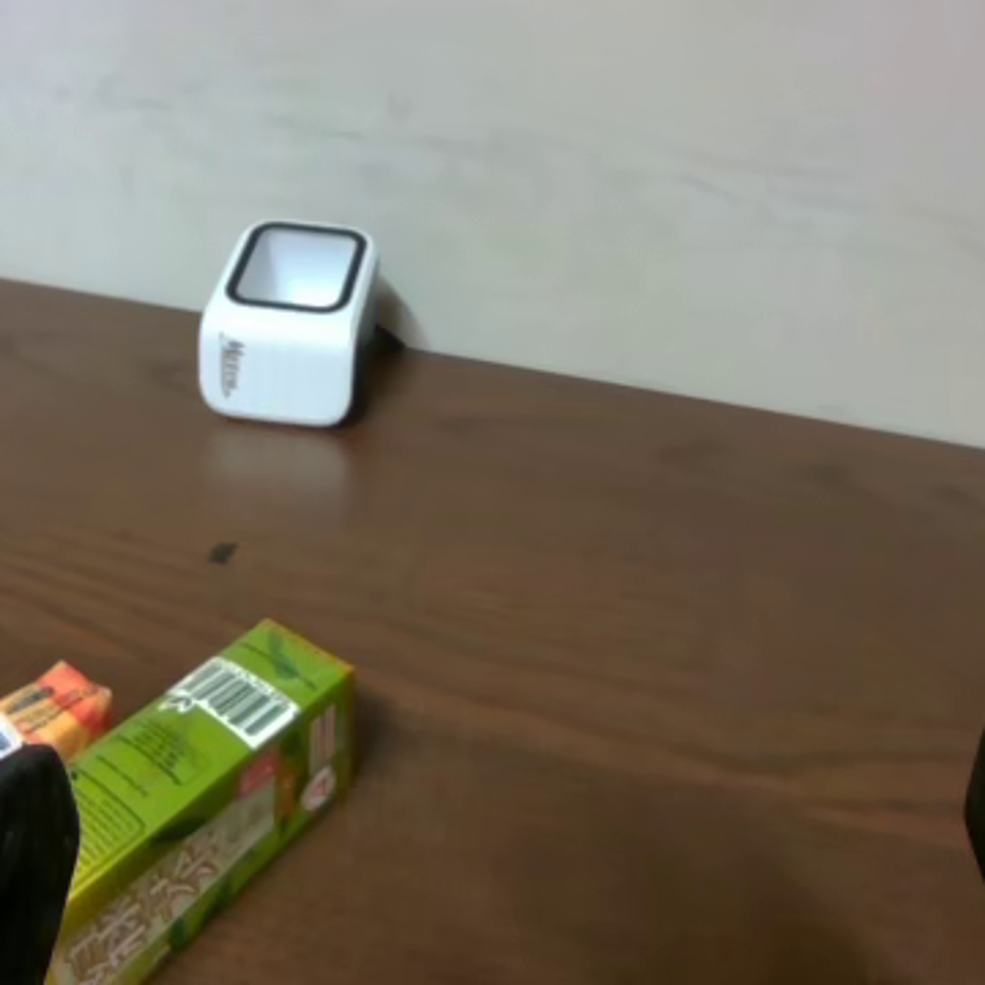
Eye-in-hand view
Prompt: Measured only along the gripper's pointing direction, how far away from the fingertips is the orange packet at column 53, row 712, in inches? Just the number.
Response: 4.8

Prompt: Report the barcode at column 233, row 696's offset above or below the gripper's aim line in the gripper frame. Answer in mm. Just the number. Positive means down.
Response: 86

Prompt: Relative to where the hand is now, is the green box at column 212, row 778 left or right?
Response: left

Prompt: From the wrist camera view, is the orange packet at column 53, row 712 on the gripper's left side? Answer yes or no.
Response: Yes

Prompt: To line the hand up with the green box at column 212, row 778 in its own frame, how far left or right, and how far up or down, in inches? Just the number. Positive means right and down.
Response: [-3.0, 3.5]

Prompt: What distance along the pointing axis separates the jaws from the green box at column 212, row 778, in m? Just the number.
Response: 0.103

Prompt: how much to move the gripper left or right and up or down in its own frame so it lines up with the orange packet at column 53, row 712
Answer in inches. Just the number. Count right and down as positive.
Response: [-4.9, 3.3]

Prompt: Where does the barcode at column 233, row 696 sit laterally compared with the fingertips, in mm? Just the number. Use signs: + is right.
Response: -77

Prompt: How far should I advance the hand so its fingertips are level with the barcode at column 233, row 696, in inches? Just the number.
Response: 5.1

